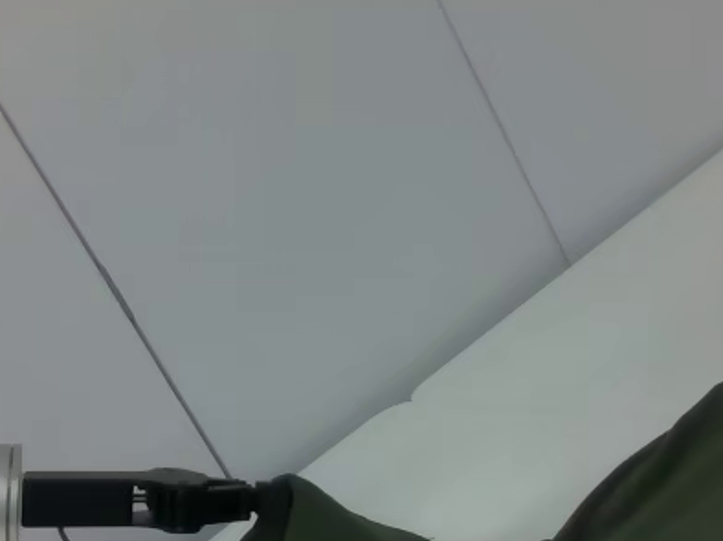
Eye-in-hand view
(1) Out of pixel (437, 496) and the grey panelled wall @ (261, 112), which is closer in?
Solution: pixel (437, 496)
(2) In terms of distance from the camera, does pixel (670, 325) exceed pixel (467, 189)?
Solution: nope
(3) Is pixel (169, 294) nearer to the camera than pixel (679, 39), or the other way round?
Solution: pixel (169, 294)
